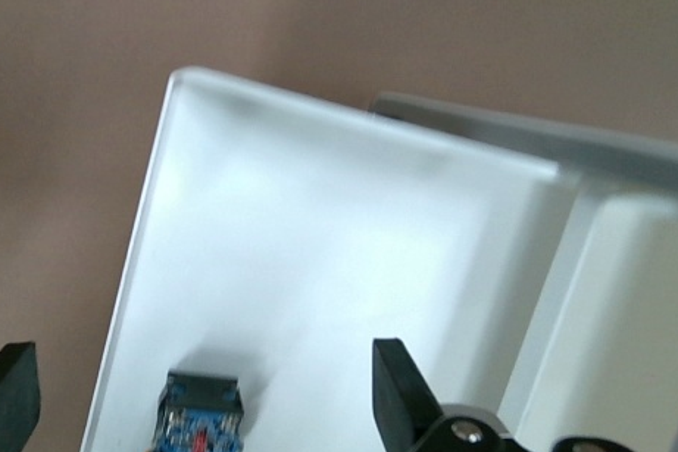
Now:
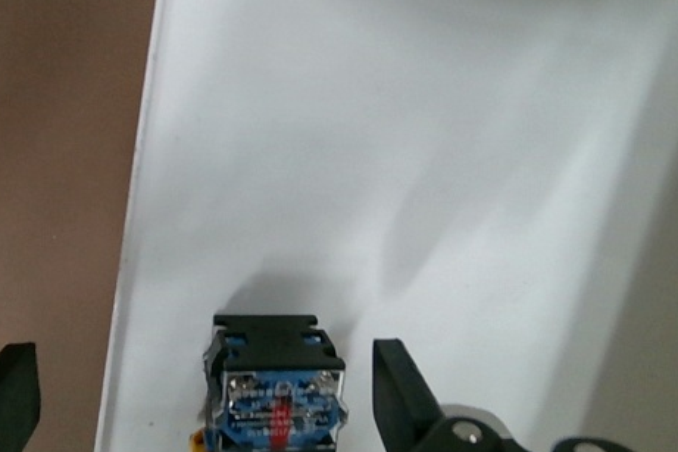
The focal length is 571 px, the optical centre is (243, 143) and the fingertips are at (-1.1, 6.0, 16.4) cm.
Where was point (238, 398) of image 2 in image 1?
[173, 425]
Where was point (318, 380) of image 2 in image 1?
[227, 419]
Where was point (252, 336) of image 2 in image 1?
[189, 386]
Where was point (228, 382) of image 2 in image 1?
[168, 413]
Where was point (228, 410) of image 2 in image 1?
[166, 433]
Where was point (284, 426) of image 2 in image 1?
[201, 448]
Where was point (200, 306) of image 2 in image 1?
[160, 364]
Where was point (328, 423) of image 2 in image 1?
[231, 449]
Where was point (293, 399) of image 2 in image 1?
[208, 430]
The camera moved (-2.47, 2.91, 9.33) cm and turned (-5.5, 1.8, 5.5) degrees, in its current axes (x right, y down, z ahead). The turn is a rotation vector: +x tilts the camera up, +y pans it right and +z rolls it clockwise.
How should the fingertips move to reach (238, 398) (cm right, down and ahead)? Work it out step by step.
In image 1: (173, 425)
Lens distortion: small
With the camera's turn undone = (173, 425) rotated by (5.5, -1.8, -5.5) degrees = (182, 367)
Parallax in x = 182 − 238 = -56 px
Pixels from centre = 182 − 243 = -61 px
Depth = (focal length × move right − pixels from centre × move ahead) / parallax = (571 × (-2.47) − (-61) × 9.33) / (-56) = (-1410.37 − (-569.13)) / (-56) = -841.24 / (-56) = 15.0 cm
Right of the camera = (x − centre x) × depth / focal length = (238 − 243) × 15.0 / 571 = -0.1 cm
Down from the camera = (y − centre y) × depth / focal length = (398 − 143) × 15.0 / 571 = 6.7 cm
Offset = (right, down, depth) − fingertips = (-0.1, 6.7, 15.0) − (-1.1, 6.0, 16.4) = (1.0, 0.7, -1.4) cm
Would the fingertips close on that exact spot? yes
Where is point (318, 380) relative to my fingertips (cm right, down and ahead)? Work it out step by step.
In image 1: (227, 419)
Lens distortion: small
With the camera's turn undone = (227, 419) rotated by (5.5, -1.8, -5.5) degrees = (233, 355)
Parallax in x = 233 − 318 = -85 px
Pixels from centre = 233 − 243 = -10 px
Depth = (focal length × move right − pixels from centre × move ahead) / parallax = (571 × (-2.47) − (-10) × 9.33) / (-85) = (-1410.37 − (-93.3)) / (-85) = -1317.07 / (-85) = 15.5 cm
Right of the camera = (x − centre x) × depth / focal length = (318 − 243) × 15.5 / 571 = 2.0 cm
Down from the camera = (y − centre y) × depth / focal length = (380 − 143) × 15.5 / 571 = 6.4 cm
Offset = (right, down, depth) − fingertips = (2.0, 6.4, 15.5) − (-1.1, 6.0, 16.4) = (3.1, 0.4, -0.9) cm
Would the fingertips close on that exact spot? maybe
